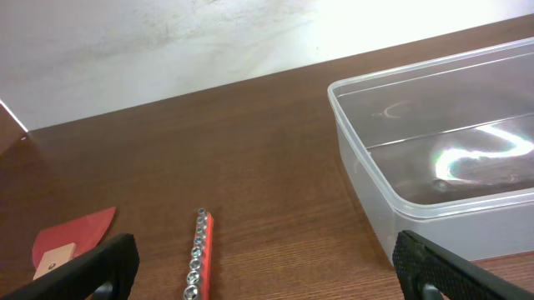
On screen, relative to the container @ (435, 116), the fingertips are lower.
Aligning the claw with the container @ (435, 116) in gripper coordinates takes 20.2 cm right and 3.3 cm down.
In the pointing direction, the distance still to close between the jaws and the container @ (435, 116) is 24.0 cm.
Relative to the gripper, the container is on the right.
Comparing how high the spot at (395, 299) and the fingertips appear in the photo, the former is lower.
